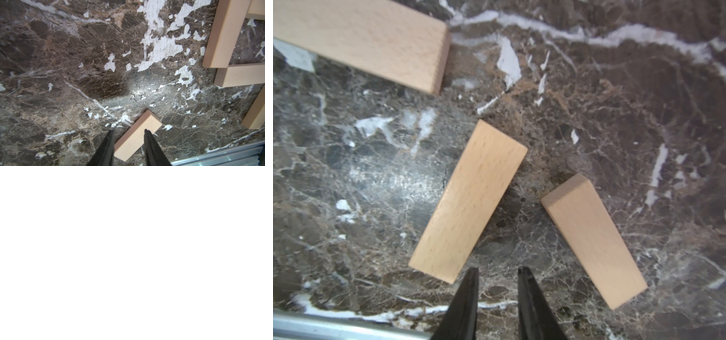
Q: Relative to where the hand is now, is the loose block at (137,136) left or right?
A: Right
Q: Along the approach axis only, how far from the fingertips to the loose block at (137,136)?
A: 32 mm
Q: In the gripper's frame of reference, is the loose block at (137,136) up or down from the jaws' axis, and how much?
A: Down 48 mm
